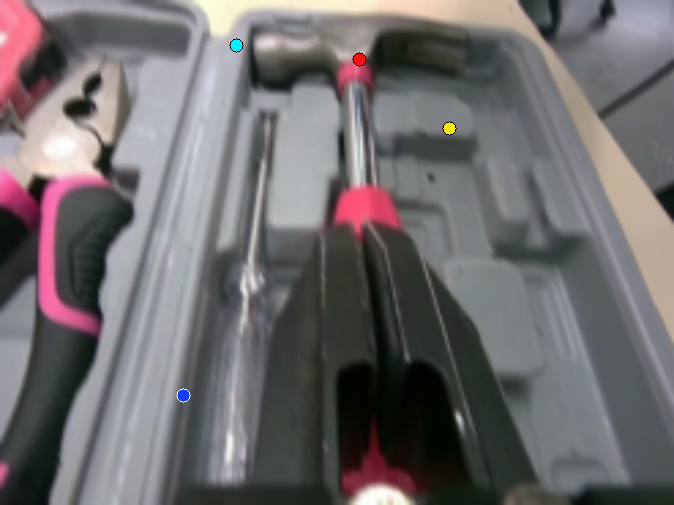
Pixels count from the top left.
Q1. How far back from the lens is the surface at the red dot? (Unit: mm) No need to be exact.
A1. 144

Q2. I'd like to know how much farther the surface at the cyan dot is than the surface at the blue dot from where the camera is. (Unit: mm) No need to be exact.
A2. 57

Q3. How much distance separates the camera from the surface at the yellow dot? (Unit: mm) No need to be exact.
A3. 132

